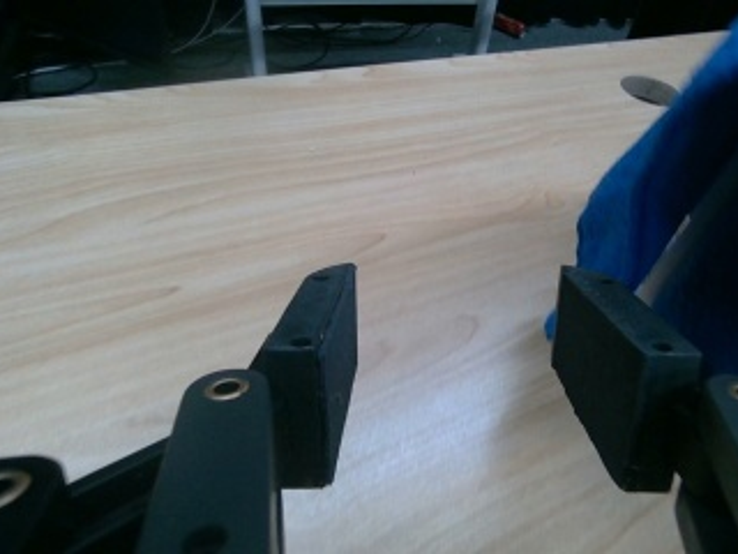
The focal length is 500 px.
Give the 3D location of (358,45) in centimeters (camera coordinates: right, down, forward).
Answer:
(-3.6, -84.7, 183.4)

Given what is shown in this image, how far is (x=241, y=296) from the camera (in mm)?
225

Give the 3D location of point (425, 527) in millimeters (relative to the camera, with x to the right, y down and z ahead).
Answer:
(19, 82, 163)

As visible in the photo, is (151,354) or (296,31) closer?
(151,354)

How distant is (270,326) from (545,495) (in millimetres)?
125

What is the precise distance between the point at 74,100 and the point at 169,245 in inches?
5.92

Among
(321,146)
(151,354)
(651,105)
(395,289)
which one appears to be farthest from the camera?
(651,105)

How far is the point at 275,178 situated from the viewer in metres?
0.282

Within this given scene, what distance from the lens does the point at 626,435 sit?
7.3cm

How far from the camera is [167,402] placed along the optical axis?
19.0cm

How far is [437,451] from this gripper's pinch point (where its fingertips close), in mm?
87

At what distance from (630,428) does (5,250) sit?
0.262 meters

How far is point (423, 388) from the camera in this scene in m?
0.196

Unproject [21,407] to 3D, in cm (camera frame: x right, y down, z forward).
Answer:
(-12.3, 4.6, 18.7)

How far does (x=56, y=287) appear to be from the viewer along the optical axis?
0.224 meters

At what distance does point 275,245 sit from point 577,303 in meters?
0.178

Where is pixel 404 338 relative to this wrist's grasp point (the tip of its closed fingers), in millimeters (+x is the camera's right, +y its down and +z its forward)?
(-3, 18, 100)

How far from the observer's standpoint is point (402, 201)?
27.3 centimetres

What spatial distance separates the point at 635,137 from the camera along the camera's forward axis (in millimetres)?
336

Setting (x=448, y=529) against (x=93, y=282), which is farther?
(x=93, y=282)

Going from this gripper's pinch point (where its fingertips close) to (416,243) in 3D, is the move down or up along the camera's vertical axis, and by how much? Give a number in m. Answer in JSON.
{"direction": "up", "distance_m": 0.024}

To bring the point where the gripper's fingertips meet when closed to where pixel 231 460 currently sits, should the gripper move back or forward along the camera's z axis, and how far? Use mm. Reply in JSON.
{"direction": "back", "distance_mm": 56}

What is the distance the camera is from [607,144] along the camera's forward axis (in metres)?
0.328

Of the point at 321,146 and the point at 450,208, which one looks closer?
the point at 450,208

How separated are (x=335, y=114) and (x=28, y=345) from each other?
0.703ft

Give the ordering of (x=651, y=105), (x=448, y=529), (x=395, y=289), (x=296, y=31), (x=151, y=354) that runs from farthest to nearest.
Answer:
(x=296, y=31) > (x=651, y=105) > (x=395, y=289) > (x=151, y=354) > (x=448, y=529)

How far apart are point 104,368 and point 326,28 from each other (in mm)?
1963
